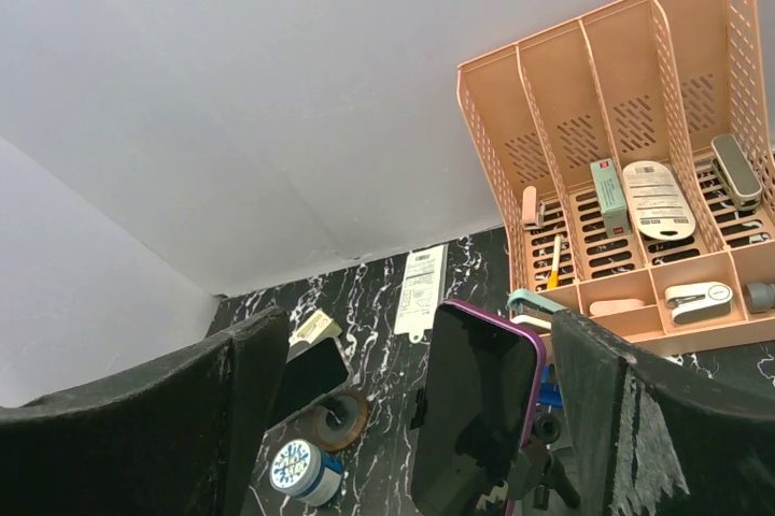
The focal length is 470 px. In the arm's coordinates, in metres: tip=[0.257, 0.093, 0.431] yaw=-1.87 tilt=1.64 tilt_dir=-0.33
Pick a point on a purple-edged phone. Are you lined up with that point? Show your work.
Purple-edged phone: at (474, 413)
Going straight down, the gripper lands at: (540, 462)
Gap right in the picture ≈ -0.030 m
Gap up in the picture ≈ 0.029 m
Picture right, in the arm's axes = (cos(yaw), sin(yaw)) = (cos(-1.87), sin(-1.87)) = (-0.295, -0.956)
Picture up, in the arm's axes = (-sin(yaw), cos(yaw)) = (0.956, -0.295)
Move = gap right × picture right + gap up × picture up = -0.030 × (-0.295, -0.956) + 0.029 × (0.956, -0.295) = (0.037, 0.020) m
Goal = tip + move = (0.257, 0.093) + (0.037, 0.020) = (0.294, 0.113) m
Length of the move = √(0.037² + 0.020²) = 0.042 m
Lined up (within 0.02 m)? 0.042 ≥ 0.02, so no
